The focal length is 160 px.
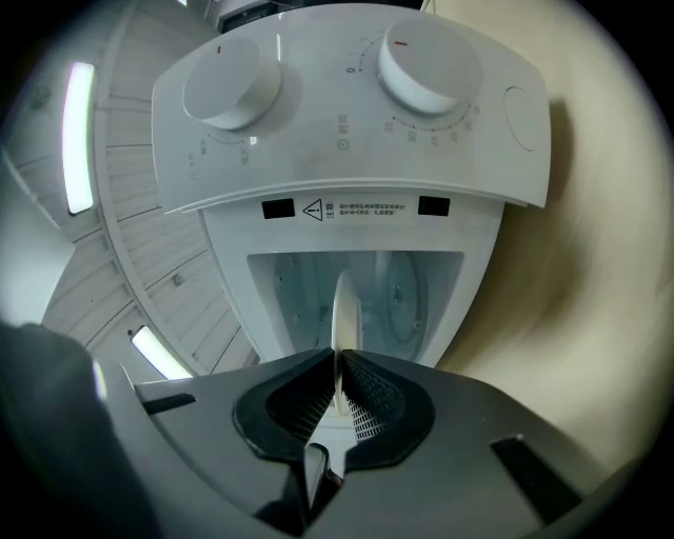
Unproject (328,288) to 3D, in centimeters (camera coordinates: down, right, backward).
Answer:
(6.1, -2.8, -44.9)

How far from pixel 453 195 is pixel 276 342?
8.52 inches

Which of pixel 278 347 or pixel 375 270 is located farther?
pixel 375 270

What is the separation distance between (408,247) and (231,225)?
13.1 centimetres

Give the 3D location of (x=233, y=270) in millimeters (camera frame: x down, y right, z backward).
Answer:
(2, -91, -124)

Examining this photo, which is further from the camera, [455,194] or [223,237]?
[223,237]

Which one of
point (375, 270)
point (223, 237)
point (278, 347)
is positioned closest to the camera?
point (223, 237)

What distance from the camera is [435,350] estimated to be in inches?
6.59

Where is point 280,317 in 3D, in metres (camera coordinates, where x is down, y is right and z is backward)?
(0.057, -0.066, -0.173)

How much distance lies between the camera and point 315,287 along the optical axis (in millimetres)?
420

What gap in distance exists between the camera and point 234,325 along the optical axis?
2319mm

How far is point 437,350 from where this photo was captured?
6.58 inches

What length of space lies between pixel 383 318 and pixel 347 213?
36.9 centimetres

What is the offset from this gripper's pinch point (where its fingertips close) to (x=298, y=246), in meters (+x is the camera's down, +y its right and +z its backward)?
(-0.068, -0.021, -0.005)

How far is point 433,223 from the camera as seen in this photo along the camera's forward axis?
0.320 feet

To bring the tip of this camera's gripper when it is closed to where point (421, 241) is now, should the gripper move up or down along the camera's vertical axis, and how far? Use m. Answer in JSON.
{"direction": "up", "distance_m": 0.071}

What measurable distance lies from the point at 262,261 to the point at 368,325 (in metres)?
0.349

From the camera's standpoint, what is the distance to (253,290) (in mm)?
133

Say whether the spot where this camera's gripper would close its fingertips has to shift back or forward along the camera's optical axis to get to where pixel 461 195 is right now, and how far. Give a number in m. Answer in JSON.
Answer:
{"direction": "back", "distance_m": 0.020}

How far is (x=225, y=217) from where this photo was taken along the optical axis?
0.334ft

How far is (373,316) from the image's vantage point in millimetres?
429

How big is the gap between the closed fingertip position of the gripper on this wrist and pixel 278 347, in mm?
102

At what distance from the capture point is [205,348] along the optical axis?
1657 millimetres

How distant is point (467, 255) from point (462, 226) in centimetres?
2.6

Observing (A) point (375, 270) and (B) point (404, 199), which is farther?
(A) point (375, 270)

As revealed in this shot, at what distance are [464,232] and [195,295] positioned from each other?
256.0 cm

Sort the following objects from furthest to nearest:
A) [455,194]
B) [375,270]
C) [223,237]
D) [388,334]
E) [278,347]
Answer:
[375,270] > [388,334] > [278,347] > [223,237] > [455,194]
